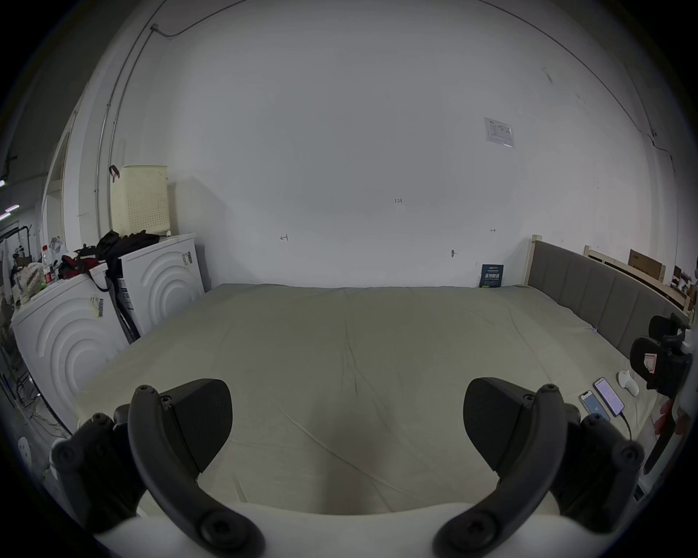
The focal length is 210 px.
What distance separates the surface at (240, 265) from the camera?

Approx. 123.4 centimetres

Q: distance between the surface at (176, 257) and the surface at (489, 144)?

Approx. 195.3 centimetres

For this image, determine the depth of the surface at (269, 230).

Approx. 114.7 centimetres

